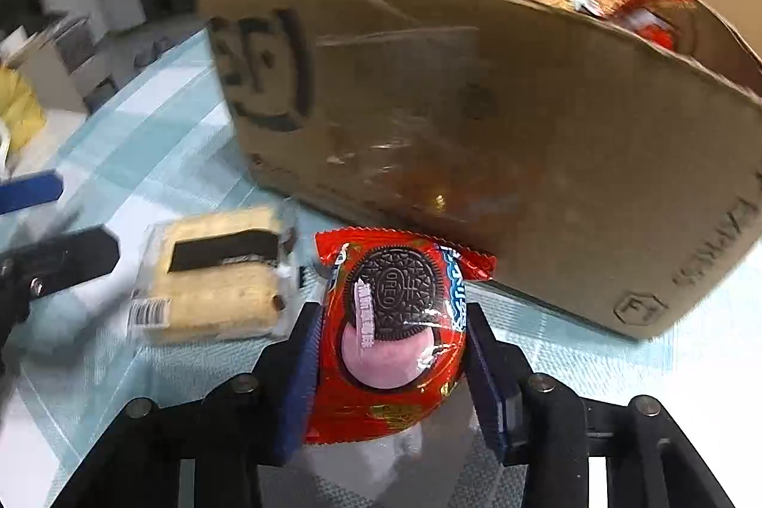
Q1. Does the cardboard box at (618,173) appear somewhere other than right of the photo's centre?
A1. no

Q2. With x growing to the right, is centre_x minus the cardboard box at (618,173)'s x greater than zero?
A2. no

